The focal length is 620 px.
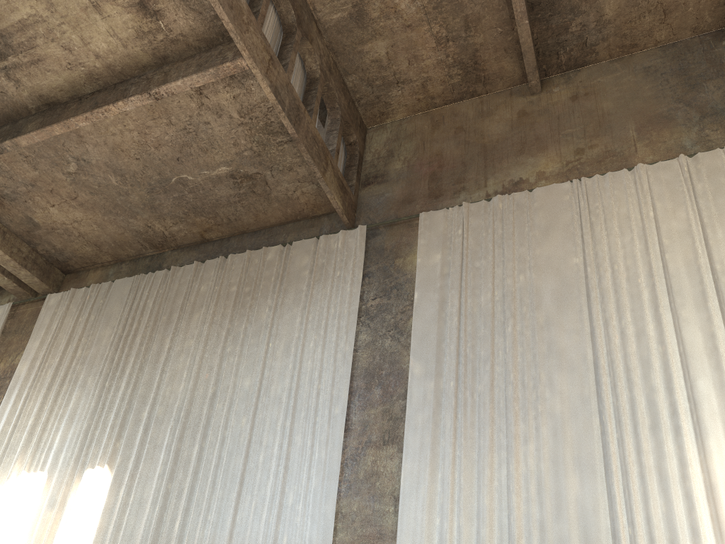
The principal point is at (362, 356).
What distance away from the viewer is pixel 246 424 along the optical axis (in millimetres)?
9752

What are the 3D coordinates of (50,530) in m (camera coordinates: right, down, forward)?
(-5.08, 2.83, 10.14)

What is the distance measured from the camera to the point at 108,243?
43.2 feet

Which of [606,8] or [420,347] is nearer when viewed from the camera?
[420,347]

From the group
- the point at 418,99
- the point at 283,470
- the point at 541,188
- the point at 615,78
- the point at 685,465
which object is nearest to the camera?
the point at 685,465

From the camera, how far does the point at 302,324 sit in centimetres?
1038

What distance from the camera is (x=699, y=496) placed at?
22.2 feet

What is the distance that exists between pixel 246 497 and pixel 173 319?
14.1 feet

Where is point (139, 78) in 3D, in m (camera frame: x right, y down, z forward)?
(-3.40, -4.24, 9.49)

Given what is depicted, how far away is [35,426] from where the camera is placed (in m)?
11.7

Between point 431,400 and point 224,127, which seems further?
point 224,127

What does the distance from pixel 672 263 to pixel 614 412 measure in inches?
90.0

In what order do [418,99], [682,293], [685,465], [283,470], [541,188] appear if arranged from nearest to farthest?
[685,465], [682,293], [283,470], [541,188], [418,99]

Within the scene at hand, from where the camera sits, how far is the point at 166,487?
9.64 m

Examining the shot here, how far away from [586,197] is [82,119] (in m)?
7.87

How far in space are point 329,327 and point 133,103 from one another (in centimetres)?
449

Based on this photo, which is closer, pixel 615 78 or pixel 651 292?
pixel 651 292

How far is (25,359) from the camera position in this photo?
1290cm

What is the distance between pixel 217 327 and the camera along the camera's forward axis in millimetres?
11106

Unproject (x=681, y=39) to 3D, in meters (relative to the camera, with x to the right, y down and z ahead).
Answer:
(5.41, -5.38, 10.56)

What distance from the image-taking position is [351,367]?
31.9ft

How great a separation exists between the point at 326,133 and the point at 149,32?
135 inches

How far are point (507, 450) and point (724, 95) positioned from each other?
6.67 m
